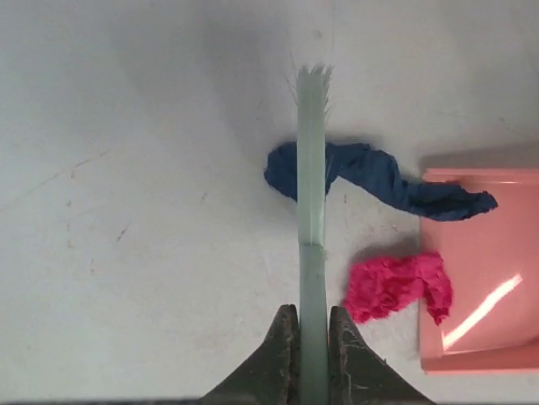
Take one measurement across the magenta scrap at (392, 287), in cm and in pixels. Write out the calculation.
Physical span ≈ 7.1 cm
Edges: (346, 287), (452, 287)
Span in the image = 452 - 346 = 106 px
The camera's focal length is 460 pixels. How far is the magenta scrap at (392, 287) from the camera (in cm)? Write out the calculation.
Distance from the camera = focal length * physical span / span in the image = 460 * 7.1 / 106 = 30.8 cm
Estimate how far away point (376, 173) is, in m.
0.300
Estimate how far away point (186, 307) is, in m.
0.319
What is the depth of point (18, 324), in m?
0.313
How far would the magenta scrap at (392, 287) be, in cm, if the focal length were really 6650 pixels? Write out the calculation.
Distance from the camera = focal length * physical span / span in the image = 6650 * 7.1 / 106 = 445.4 cm
